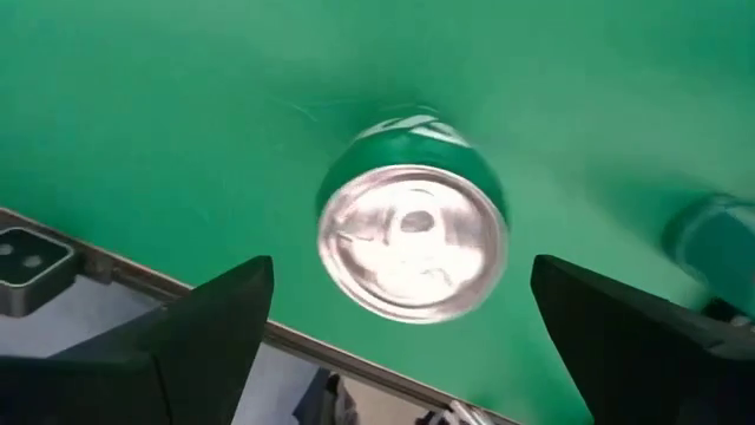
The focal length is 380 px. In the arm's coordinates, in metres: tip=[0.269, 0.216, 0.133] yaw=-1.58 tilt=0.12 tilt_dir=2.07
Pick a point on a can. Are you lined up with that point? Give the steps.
Can: at (413, 229)
Spot straight below the gripper: (413, 257)
Gap right in the picture ≈ 0.000 m
Gap up in the picture ≈ 0.009 m
Picture right, in the arm's axes = (cos(yaw), sin(yaw)) = (cos(-1.58), sin(-1.58)) = (-0.009, -1.000)
Picture up, in the arm's axes = (-sin(yaw), cos(yaw)) = (1.000, -0.009)
Move = gap right · picture right + gap up · picture up = 0.000 · (-0.009, -1.000) + 0.009 · (1.000, -0.009) = (0.009, 0.000) m
Target = tip + move = (0.269, 0.216) + (0.009, 0.000) = (0.278, 0.216) m
Length of the move = √(0.009² + 0.000²) = 0.009 m
Lined up (within 0.02 m)? 0.009 < 0.02, so yes
